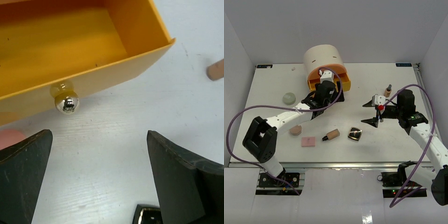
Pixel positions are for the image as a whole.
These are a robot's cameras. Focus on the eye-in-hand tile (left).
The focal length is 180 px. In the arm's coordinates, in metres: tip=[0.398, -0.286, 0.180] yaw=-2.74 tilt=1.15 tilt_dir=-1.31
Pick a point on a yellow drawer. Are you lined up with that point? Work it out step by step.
Yellow drawer: at (53, 51)
Going straight down, the gripper lands at: (72, 147)
Gap right in the image ≈ -0.041 m
Gap up in the image ≈ 0.102 m
Image right, in the arm's axes = (cos(yaw), sin(yaw)) = (cos(-2.74), sin(-2.74)) = (-0.920, -0.391)
Image up, in the arm's axes = (-sin(yaw), cos(yaw)) = (0.391, -0.920)
Move = gap right × image right + gap up × image up = -0.041 × (-0.920, -0.391) + 0.102 × (0.391, -0.920) = (0.078, -0.078) m
New position = tip + move = (0.398, -0.286) + (0.078, -0.078) = (0.476, -0.364) m
Distance to move = √(0.078² + (-0.078)²) = 0.110 m
Lined up (within 0.02 m)? 0.110 ≥ 0.02, so no
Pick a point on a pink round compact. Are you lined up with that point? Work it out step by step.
Pink round compact: at (3, 139)
Going straight down, the gripper lands at: (72, 147)
Gap right in the image ≈ -0.099 m
Gap up in the image ≈ 0.006 m
Image right, in the arm's axes = (cos(yaw), sin(yaw)) = (cos(-2.74), sin(-2.74)) = (-0.920, -0.391)
Image up, in the arm's axes = (-sin(yaw), cos(yaw)) = (0.391, -0.920)
Move = gap right × image right + gap up × image up = -0.099 × (-0.920, -0.391) + 0.006 × (0.391, -0.920) = (0.093, 0.033) m
New position = tip + move = (0.398, -0.286) + (0.093, 0.033) = (0.491, -0.253) m
Distance to move = √(0.093² + 0.033²) = 0.099 m
Lined up (within 0.02 m)? 0.099 ≥ 0.02, so no
